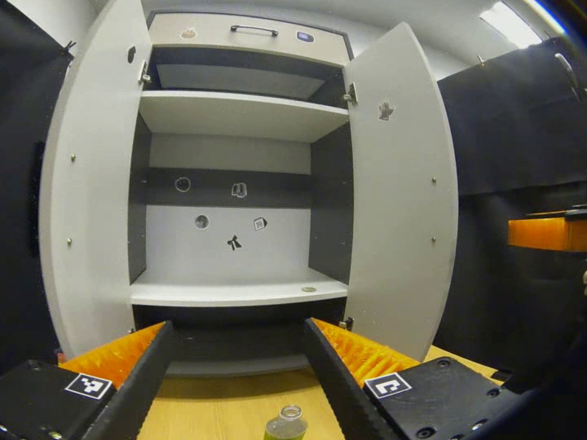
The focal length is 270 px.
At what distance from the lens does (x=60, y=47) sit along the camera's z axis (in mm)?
493

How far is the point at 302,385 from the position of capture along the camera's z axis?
583 mm

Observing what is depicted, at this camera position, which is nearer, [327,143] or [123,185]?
[123,185]

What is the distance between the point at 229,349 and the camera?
55.9 cm

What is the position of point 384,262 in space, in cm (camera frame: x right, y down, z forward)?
(16.8, 8.8, 45.7)

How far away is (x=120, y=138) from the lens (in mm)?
329

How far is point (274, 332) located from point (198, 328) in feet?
0.701

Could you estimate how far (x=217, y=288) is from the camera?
1.767ft

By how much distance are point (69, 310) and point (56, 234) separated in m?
0.093

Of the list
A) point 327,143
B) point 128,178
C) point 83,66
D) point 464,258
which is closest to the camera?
point 83,66

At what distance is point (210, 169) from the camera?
68.2 centimetres

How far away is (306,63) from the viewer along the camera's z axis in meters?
0.535

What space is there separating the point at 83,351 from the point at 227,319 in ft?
1.779

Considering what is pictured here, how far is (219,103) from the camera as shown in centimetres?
47.4

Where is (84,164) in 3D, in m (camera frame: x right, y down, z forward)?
(-0.229, -0.070, 0.219)

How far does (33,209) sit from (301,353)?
1.053m

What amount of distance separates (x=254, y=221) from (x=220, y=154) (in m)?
0.233

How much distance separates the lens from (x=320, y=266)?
72.1cm

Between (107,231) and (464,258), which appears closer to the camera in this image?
(107,231)

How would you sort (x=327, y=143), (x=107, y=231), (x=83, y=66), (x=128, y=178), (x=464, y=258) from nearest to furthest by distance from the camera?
(x=83, y=66)
(x=107, y=231)
(x=128, y=178)
(x=327, y=143)
(x=464, y=258)

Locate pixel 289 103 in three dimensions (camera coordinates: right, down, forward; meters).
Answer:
(0.001, -0.272, 0.501)

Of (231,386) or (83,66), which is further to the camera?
(231,386)

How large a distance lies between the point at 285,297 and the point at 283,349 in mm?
211
